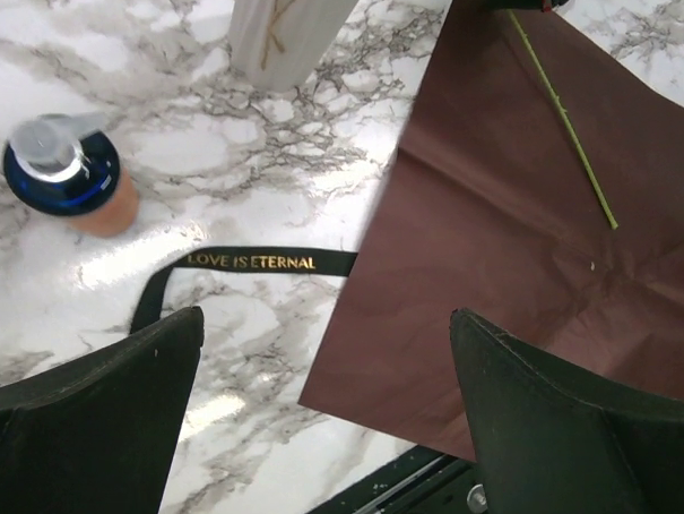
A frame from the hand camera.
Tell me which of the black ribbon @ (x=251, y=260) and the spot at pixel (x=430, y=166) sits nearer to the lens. The black ribbon @ (x=251, y=260) is closest.
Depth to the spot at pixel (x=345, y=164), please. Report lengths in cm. Maybe 43.9 cm.
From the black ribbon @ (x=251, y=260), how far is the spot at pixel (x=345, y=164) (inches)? About 5.2 in apart.
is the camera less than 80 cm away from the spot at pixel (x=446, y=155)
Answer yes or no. Yes
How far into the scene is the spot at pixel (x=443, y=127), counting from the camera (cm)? About 47.8 cm.
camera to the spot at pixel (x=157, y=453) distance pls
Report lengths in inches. The spot at pixel (x=157, y=453) sits about 4.5 in away.
